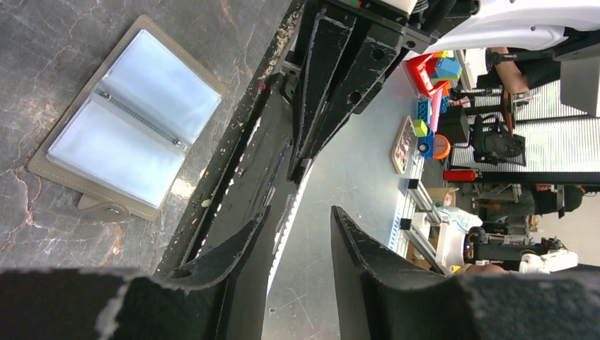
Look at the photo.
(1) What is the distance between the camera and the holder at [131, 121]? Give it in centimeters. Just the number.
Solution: 26.6
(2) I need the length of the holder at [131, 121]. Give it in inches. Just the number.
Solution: 6.6
